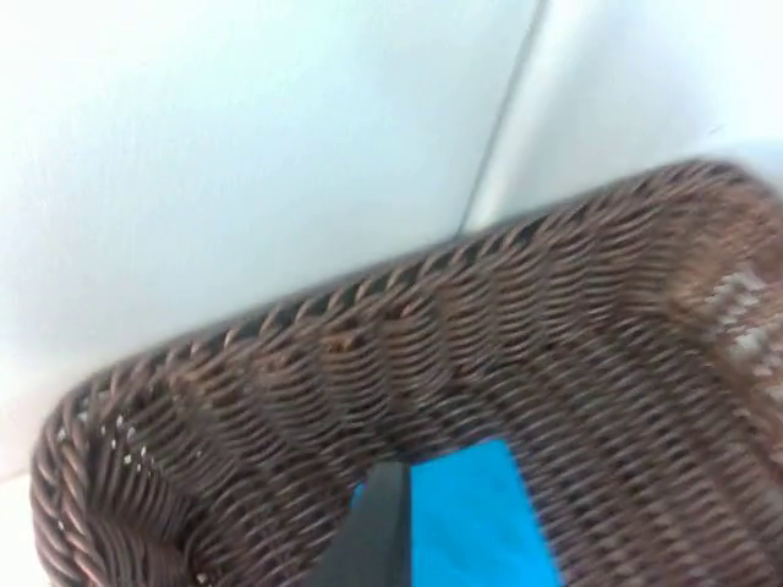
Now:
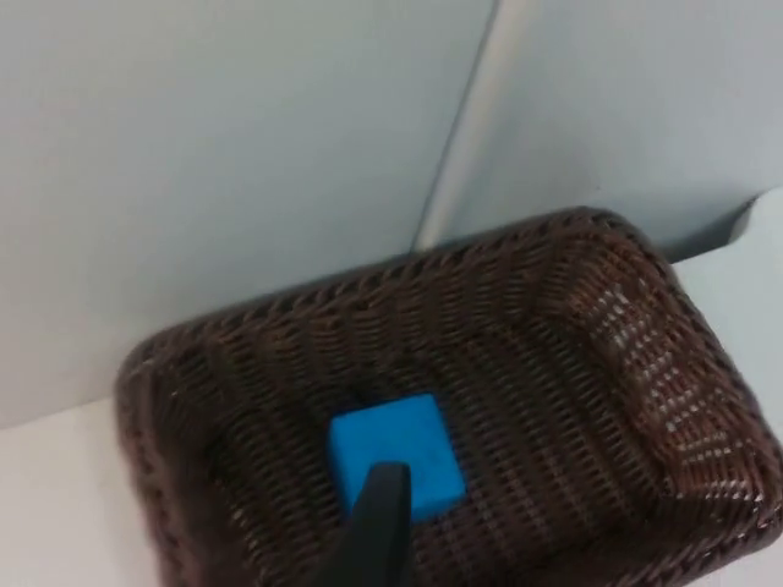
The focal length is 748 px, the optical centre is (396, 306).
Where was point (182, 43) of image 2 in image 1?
out of view
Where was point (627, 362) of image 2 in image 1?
[761, 371]
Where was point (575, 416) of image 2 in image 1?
[695, 452]
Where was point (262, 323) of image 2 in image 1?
[250, 347]
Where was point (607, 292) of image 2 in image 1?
[728, 277]
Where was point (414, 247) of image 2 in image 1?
[463, 227]
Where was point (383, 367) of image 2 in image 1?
[425, 398]
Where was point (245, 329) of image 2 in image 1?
[227, 357]
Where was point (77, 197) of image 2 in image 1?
out of view
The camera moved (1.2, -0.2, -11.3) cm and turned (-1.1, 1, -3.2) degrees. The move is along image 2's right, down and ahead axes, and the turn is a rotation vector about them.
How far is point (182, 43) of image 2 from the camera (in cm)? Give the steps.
Same point in image 1: out of view, so can't triangulate
Depth by eye ≈ 21.7 cm
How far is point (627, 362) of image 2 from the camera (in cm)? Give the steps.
Same point in image 1: (761, 371)
Lens distortion: small
Without the rotation = (761, 371) rotated by (1.1, -1, 3.2) degrees = (741, 376)
Disparity in x = 741 - 627 = 114 px
Pixels from centre = 741 - 396 = 345 px
Depth = (focal length × move right - pixels from centre × move ahead) / disparity = (748 × 1.2 - 345 × (-11.3)) / 114 = (897.6 - (-3898.5)) / 114 = 4796.1 / 114 = 42.1 cm
